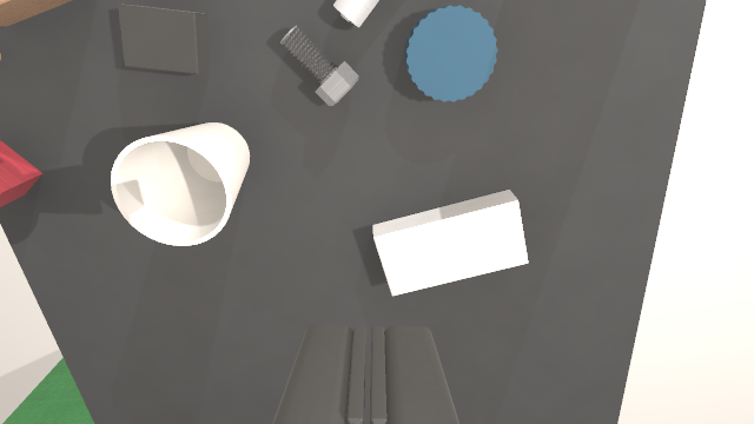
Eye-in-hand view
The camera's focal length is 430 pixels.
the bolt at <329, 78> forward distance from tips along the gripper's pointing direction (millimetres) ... 221
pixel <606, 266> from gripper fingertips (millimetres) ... 342
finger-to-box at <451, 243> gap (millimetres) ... 249
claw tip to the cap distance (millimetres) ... 236
